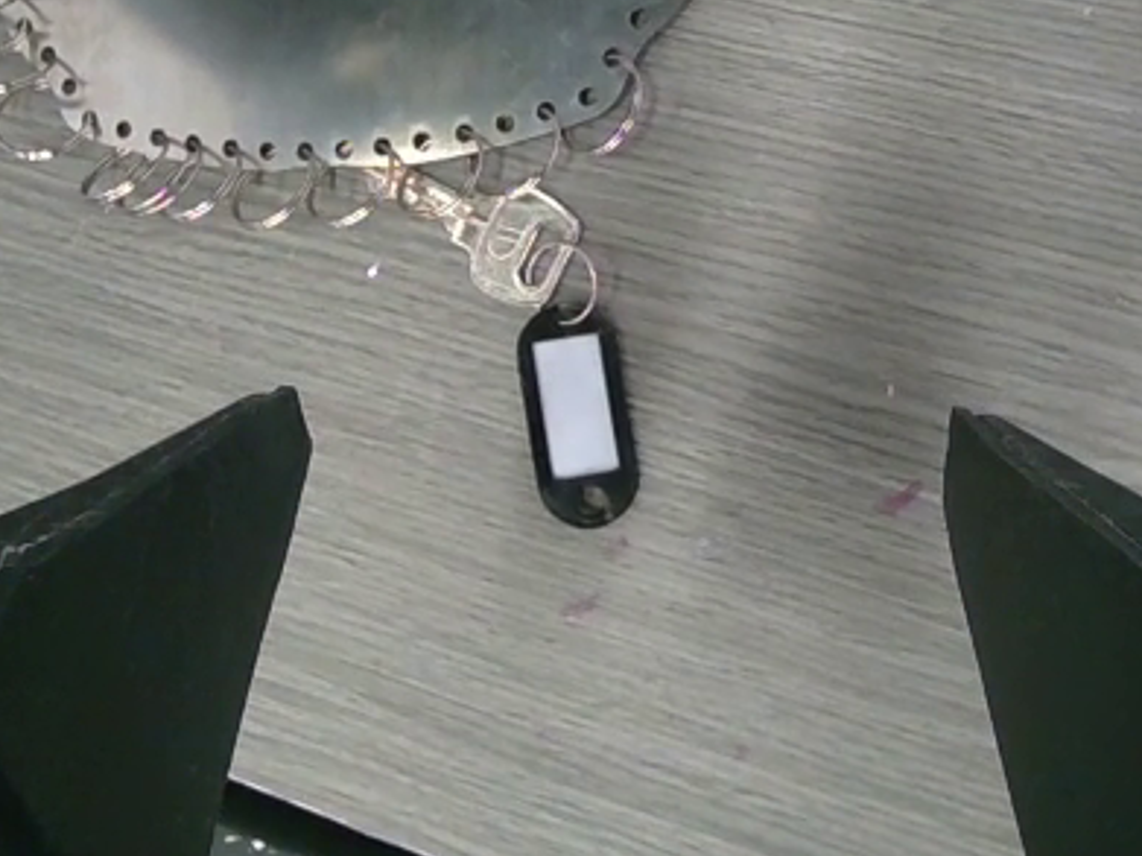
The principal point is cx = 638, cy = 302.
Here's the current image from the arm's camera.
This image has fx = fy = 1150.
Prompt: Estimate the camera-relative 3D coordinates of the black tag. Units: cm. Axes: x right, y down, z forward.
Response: (-1.2, 2.6, 24.4)

